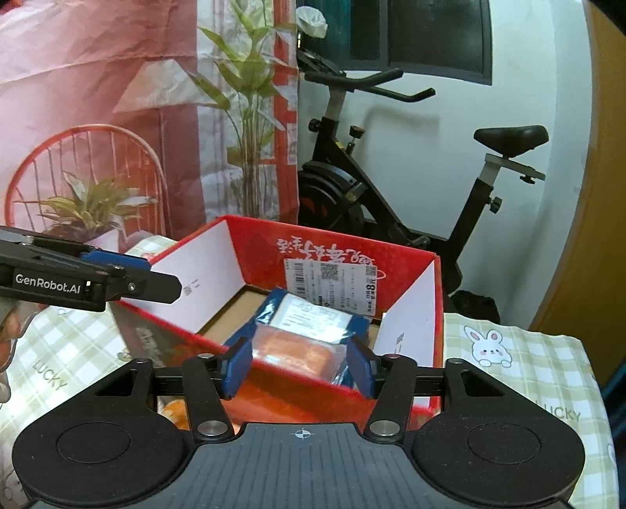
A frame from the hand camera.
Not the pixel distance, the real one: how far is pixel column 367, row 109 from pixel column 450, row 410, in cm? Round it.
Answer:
Approximately 131 cm.
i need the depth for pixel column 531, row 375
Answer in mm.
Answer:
Approximately 296 mm.
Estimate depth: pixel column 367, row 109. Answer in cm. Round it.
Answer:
Approximately 110 cm.
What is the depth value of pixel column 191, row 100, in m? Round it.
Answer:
Approximately 0.59 m.
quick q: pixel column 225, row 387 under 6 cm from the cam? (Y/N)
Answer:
N.
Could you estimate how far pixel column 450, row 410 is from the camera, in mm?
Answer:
Approximately 56 mm.
